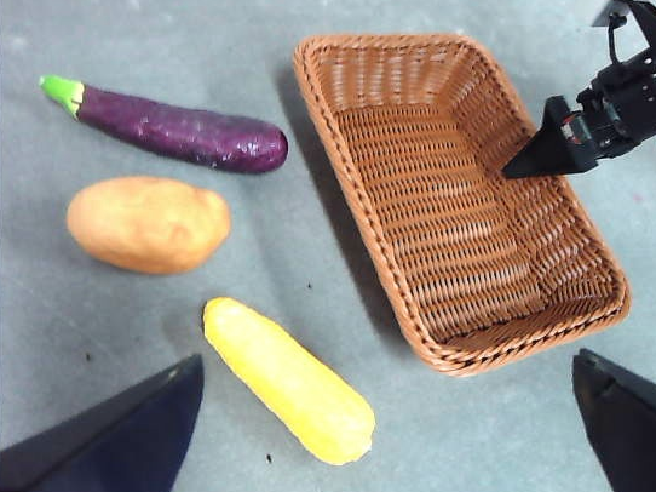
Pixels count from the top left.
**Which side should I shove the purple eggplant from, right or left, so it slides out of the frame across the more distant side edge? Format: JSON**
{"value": "left"}

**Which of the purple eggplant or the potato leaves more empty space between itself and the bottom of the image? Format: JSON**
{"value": "the purple eggplant"}

